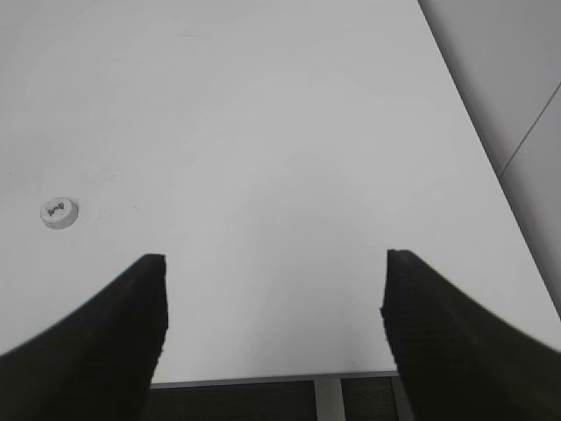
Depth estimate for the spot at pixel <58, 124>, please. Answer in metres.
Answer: 0.461 metres
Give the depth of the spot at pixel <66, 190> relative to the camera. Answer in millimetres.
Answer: 408 millimetres
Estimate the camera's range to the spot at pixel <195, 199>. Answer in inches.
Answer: 15.8 inches
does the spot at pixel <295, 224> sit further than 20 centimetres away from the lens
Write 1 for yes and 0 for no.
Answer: 1
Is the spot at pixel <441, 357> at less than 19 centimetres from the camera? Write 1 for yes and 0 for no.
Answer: 1
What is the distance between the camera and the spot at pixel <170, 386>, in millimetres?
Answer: 316 millimetres
